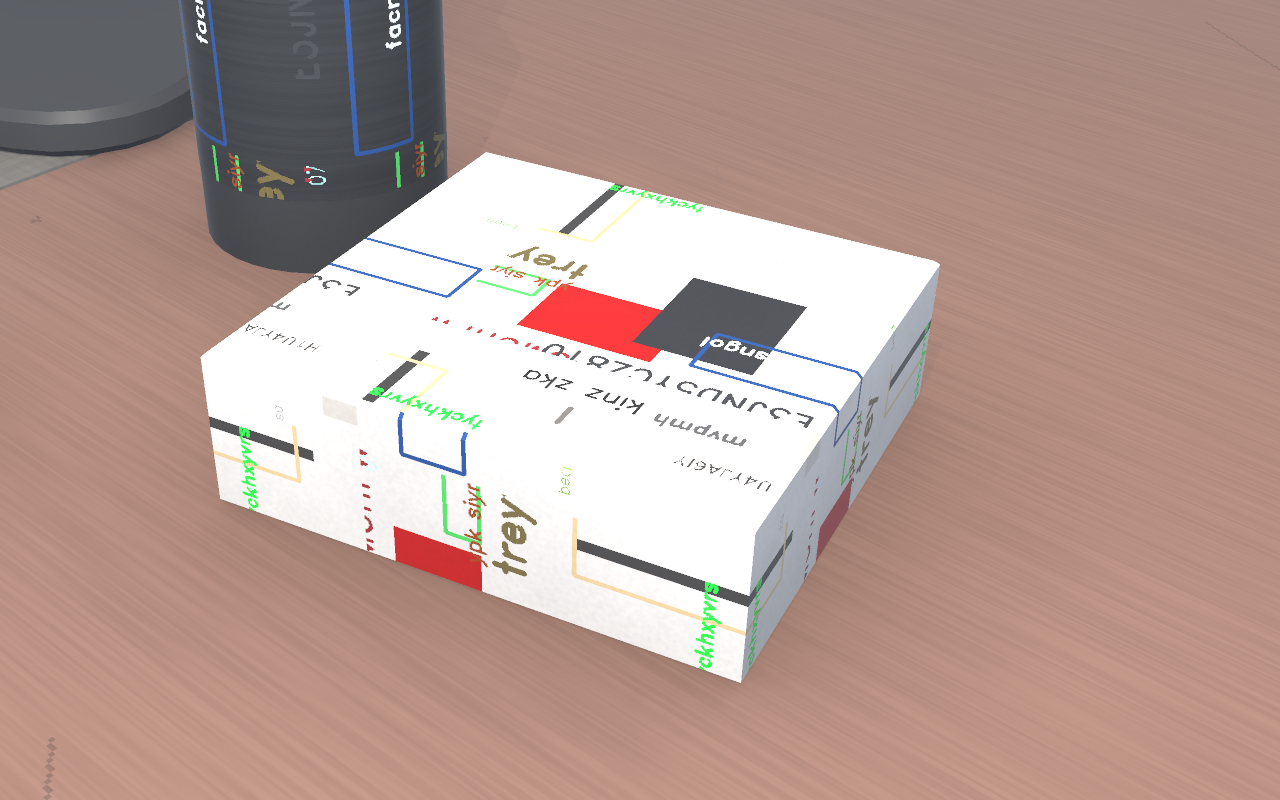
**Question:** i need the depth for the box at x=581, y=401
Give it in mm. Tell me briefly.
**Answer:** 212 mm, roughly.

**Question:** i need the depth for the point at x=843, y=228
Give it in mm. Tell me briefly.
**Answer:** 316 mm, roughly.

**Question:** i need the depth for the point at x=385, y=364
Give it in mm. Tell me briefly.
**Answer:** 218 mm, roughly.

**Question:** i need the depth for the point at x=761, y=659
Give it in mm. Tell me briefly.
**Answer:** 210 mm, roughly.

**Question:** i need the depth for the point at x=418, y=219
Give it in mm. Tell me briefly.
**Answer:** 255 mm, roughly.

